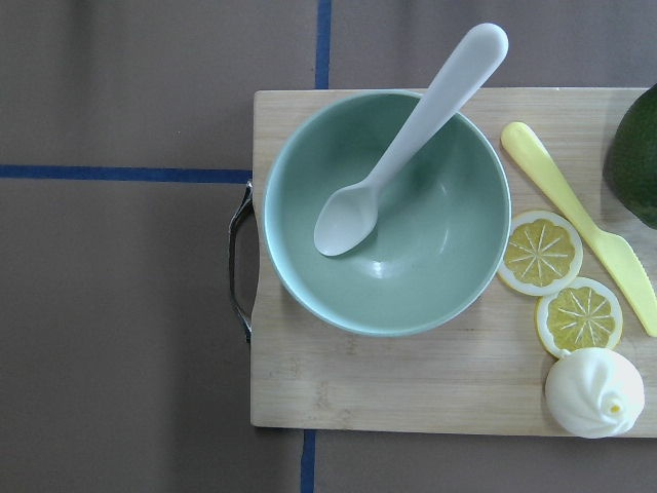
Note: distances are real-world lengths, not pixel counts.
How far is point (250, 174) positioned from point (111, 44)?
0.145 m

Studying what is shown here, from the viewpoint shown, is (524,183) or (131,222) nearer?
(524,183)

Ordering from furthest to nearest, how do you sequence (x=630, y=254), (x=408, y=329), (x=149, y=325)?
(x=149, y=325)
(x=630, y=254)
(x=408, y=329)

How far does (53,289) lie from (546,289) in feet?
1.185

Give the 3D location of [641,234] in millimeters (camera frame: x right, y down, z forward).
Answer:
(214, -7, 326)

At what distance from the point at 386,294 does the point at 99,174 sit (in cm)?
23.4

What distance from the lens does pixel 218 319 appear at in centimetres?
35.4

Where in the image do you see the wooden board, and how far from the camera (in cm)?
(411, 401), 33.2 cm

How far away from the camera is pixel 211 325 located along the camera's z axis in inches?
13.93

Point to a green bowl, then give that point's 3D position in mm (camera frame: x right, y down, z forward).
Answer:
[430,257], at (64, 8, 301)

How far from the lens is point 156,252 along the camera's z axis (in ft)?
1.169

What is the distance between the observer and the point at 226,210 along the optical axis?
35.3cm

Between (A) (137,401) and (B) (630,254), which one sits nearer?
(B) (630,254)

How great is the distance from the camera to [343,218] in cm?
30.0

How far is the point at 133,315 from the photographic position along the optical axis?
0.357 metres

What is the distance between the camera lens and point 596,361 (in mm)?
304

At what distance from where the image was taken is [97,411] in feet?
1.177

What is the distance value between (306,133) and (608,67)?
22.9 centimetres

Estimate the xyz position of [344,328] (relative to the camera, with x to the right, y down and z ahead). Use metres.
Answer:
(0.008, 0.046, 0.262)
